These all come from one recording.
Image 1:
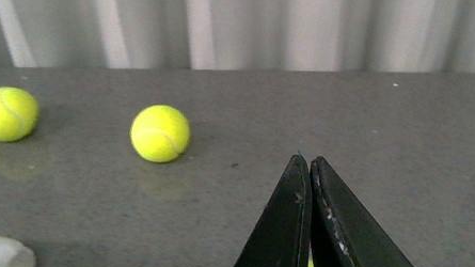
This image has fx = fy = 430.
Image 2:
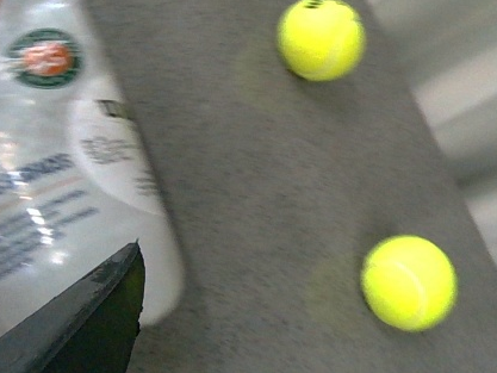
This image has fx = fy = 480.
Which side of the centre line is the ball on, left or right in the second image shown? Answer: Right
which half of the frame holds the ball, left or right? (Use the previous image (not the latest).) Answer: Left
